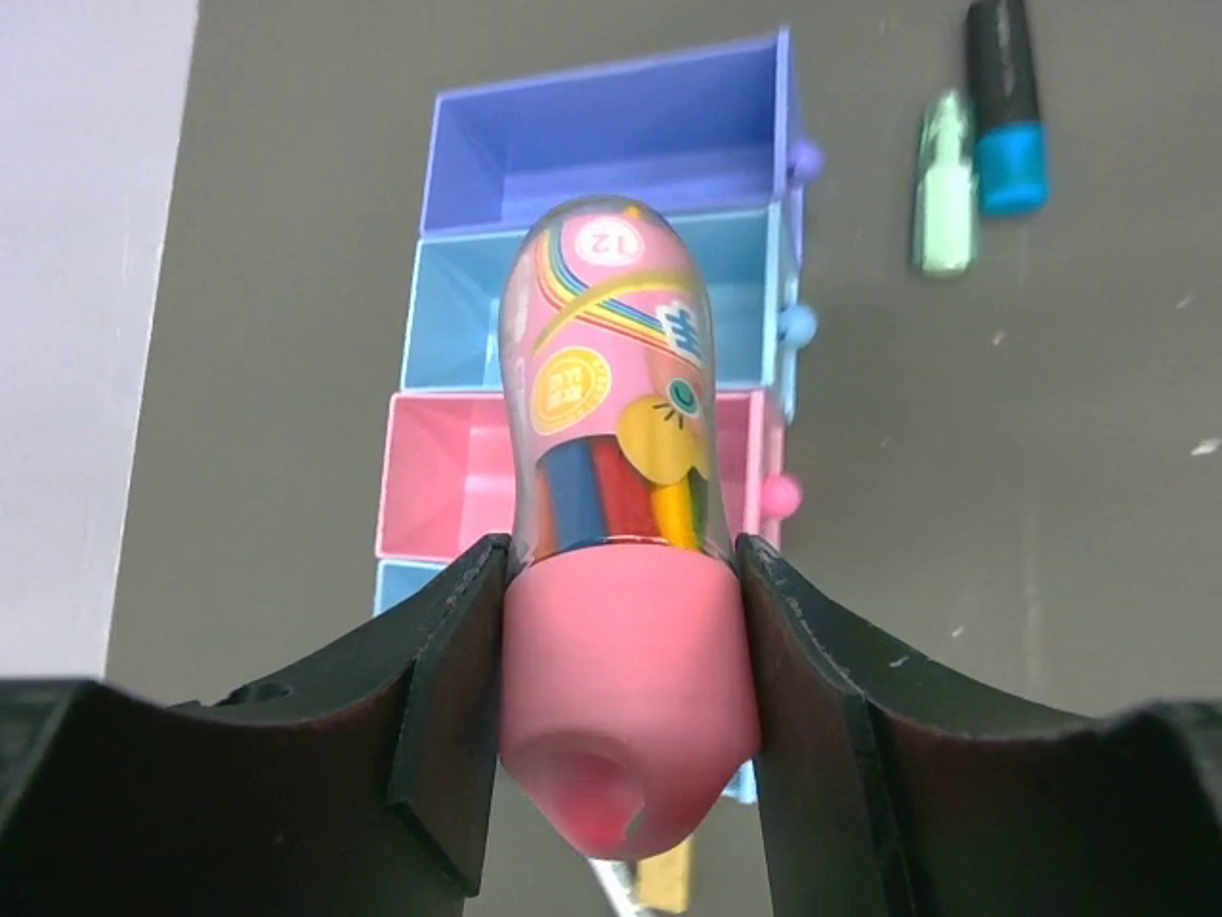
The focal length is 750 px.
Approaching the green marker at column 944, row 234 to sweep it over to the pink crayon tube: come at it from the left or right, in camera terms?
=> Right
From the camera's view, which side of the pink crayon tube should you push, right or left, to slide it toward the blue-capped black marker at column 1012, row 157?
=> Left
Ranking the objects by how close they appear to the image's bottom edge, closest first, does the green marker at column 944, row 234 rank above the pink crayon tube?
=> No
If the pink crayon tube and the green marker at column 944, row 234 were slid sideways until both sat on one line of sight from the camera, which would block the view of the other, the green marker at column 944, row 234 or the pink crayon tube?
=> The pink crayon tube
